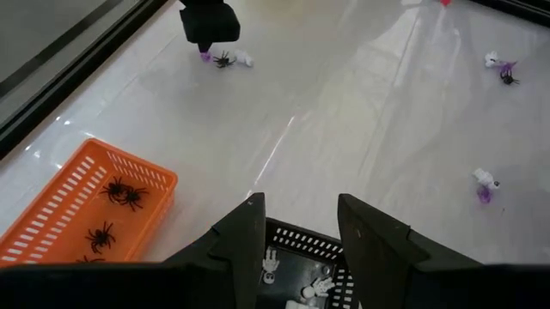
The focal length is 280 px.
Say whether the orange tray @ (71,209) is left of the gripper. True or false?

true

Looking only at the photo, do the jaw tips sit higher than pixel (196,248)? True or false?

true

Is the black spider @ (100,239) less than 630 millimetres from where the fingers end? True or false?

true

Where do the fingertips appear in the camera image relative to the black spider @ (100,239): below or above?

above

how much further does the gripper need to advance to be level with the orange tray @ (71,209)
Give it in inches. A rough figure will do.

roughly 7 inches

